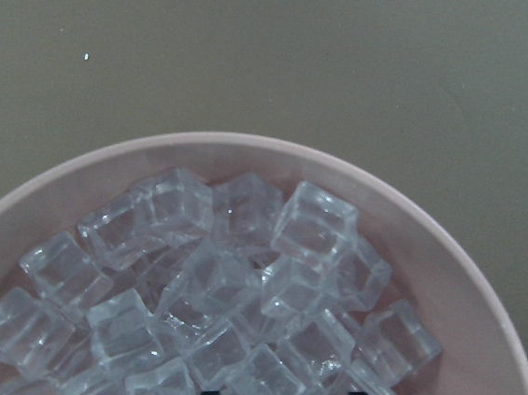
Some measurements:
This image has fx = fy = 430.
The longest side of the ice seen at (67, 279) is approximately 2.9 cm.
